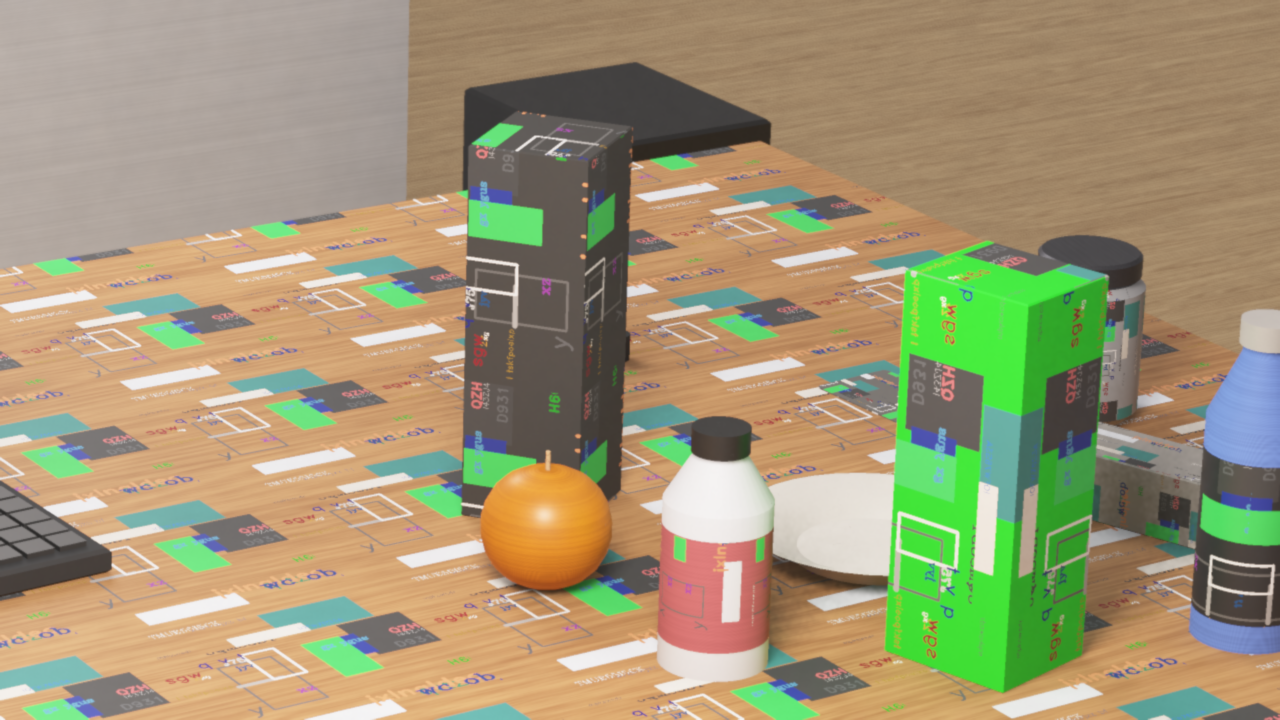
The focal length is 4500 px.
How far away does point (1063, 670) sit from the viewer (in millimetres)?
2275

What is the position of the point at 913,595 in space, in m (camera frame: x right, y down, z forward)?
(0.138, 0.119, 2.268)

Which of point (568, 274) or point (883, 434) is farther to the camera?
point (883, 434)

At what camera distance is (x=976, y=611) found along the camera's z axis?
2243mm

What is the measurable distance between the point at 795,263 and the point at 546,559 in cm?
59.7

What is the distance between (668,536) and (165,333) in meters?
0.570

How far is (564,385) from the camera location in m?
2.401

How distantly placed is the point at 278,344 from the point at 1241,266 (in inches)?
95.35

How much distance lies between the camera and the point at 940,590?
2.255m

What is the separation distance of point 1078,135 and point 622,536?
10.009 feet

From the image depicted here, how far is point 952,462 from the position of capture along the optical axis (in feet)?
7.317

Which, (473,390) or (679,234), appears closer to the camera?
(473,390)

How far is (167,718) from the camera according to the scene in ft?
7.167

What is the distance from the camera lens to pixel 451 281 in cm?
281.9

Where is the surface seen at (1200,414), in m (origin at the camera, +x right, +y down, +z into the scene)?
(0.328, 0.032, 2.635)

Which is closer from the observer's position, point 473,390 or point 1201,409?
point 473,390

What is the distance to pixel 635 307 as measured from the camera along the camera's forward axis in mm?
2784
